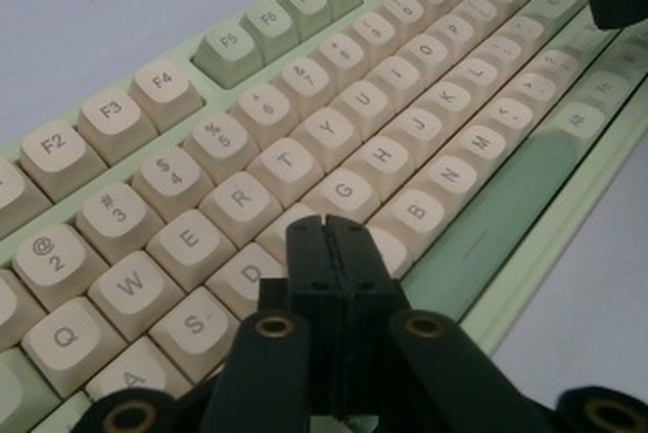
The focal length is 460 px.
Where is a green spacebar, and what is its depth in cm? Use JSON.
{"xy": [446, 281], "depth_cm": 12.2}
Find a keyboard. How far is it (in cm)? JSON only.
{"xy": [425, 107], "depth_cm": 15.7}
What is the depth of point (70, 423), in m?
0.098
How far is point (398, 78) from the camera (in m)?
0.159
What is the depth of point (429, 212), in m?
0.131
